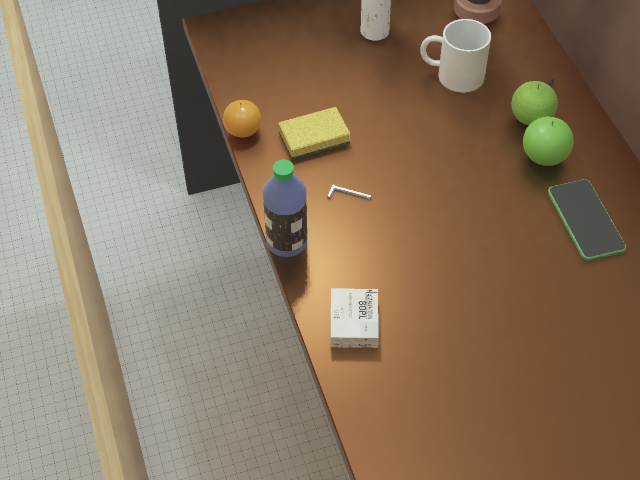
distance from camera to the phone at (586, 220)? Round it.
about 6 ft
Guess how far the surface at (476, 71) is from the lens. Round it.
about 6 ft
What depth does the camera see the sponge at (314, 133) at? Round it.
about 6 ft
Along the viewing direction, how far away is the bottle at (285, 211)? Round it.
about 5 ft
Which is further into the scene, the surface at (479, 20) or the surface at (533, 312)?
the surface at (479, 20)
